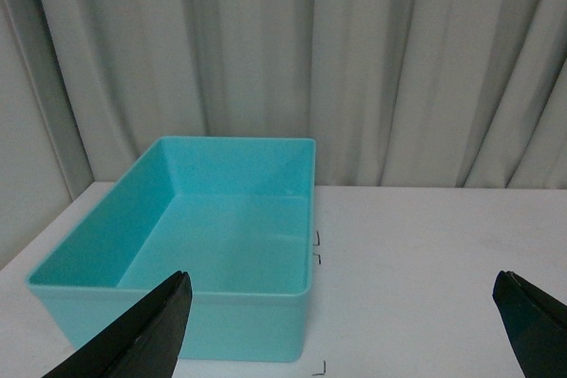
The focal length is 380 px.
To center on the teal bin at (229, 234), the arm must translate left.
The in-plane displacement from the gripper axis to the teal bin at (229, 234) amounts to 11 centimeters left and 24 centimeters down.
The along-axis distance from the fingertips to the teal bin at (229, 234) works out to 35 centimeters.
